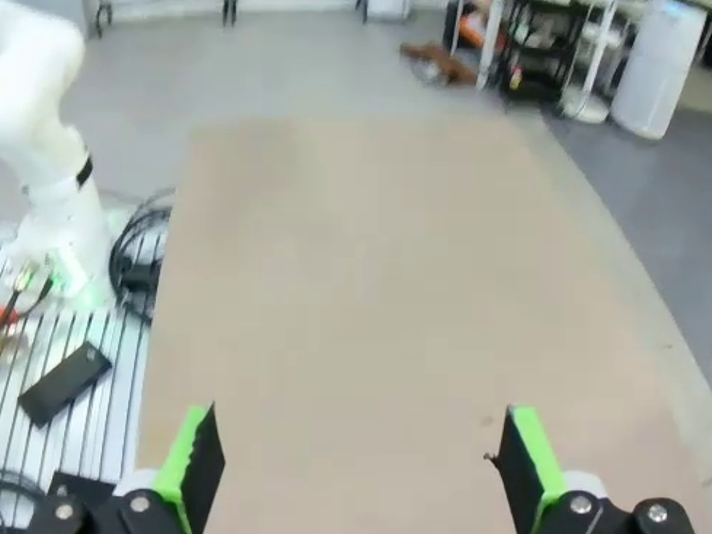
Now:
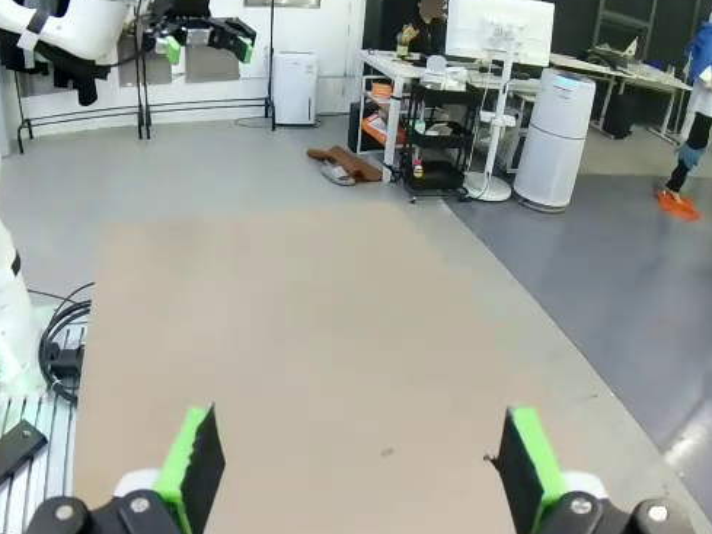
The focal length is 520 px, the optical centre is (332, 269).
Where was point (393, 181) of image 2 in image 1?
[488, 86]
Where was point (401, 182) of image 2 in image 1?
[496, 88]
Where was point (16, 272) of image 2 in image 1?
[83, 181]
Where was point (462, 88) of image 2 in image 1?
[566, 1]
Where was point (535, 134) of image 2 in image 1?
[637, 59]
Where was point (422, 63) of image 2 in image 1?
out of view
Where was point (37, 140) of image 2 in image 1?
[116, 24]
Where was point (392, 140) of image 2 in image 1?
[490, 45]
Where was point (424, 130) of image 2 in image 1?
[524, 39]
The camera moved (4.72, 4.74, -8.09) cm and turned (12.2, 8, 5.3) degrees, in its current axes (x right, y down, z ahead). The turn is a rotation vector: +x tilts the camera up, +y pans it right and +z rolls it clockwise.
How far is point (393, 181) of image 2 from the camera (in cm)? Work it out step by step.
Match in image 1: (488, 86)
Lens distortion: too large to triangulate
Depth ≈ 334.9 cm
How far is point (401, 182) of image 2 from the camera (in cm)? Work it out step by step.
Match in image 1: (496, 88)
Lens distortion: too large to triangulate
Depth ≈ 333.2 cm
